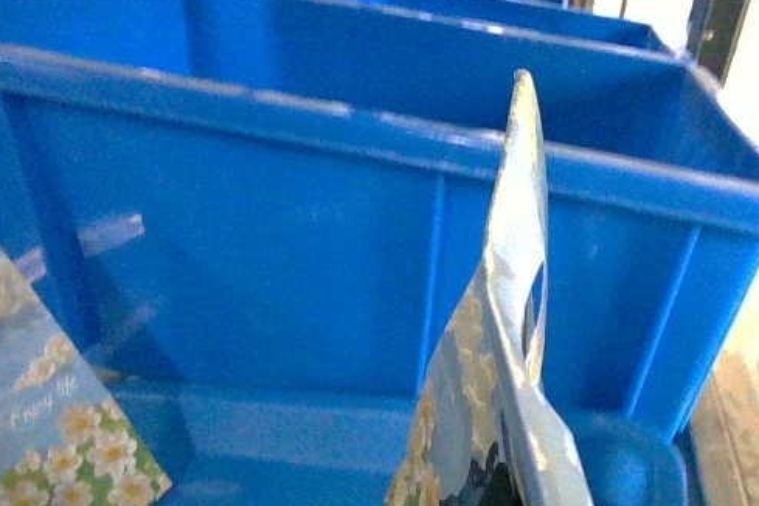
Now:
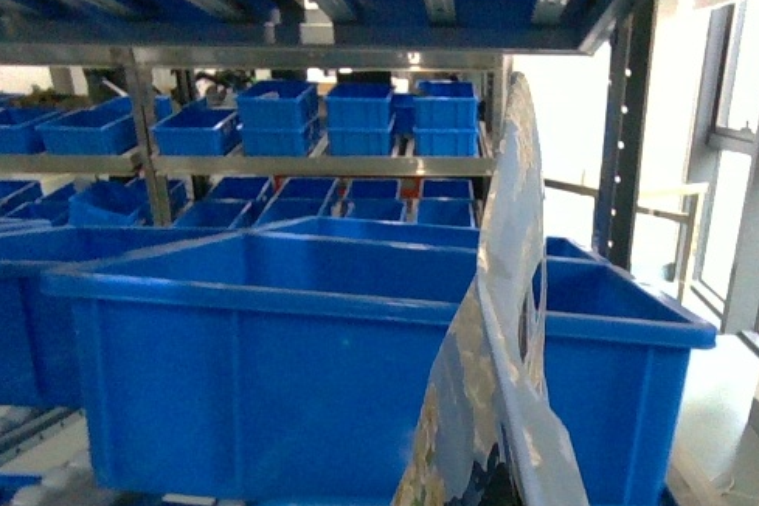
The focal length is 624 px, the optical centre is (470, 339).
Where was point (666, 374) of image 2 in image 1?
[738, 269]
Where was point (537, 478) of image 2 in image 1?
moved
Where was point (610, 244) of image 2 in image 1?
[708, 35]
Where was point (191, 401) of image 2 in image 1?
[16, 227]
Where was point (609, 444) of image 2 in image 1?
[624, 362]
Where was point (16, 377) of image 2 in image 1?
out of view
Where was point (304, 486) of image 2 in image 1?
[187, 360]
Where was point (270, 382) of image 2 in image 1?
[115, 212]
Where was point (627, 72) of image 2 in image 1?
out of view
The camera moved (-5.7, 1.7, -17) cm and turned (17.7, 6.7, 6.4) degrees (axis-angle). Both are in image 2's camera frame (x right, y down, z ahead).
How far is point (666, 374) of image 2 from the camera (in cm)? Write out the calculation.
Same point in image 1: (738, 269)
Lens distortion: small
With the camera's turn undone = (738, 269) rotated by (-17.7, -6.7, -6.4) degrees = (658, 438)
Parallax in y = 438 - 374 = 64 px
Pixels from centre = 438 - 339 = 99 px
Depth = (focal length · move down - pixels from centre · move ahead) / parallax = (624 · 1.7 - 99 · (-17)) / 64 = (1060.8 - (-1683)) / 64 = 2743.8 / 64 = 42.9 cm
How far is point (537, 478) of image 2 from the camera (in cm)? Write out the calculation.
Same point in image 1: it moved, so can't triangulate
Depth by eye ≈ 7.9 cm
